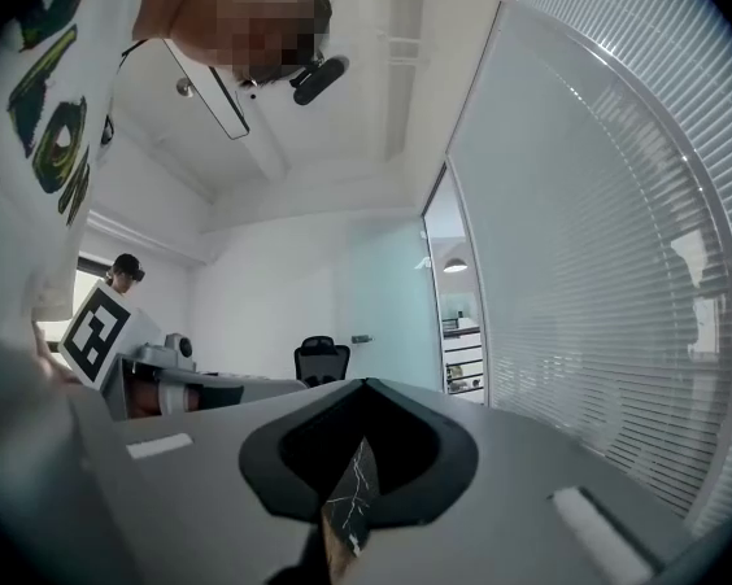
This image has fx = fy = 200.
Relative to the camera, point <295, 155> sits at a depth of 2274 millimeters.
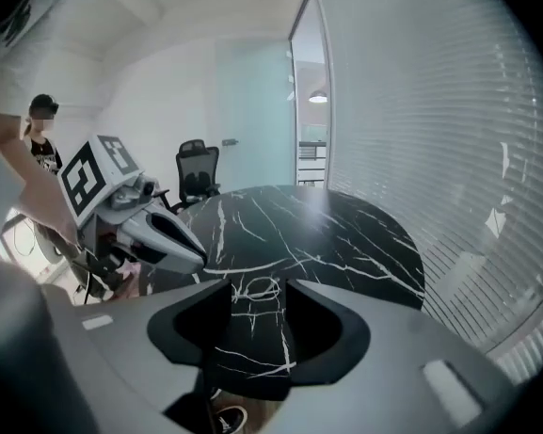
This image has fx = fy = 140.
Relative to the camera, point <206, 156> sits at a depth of 1377 millimeters.
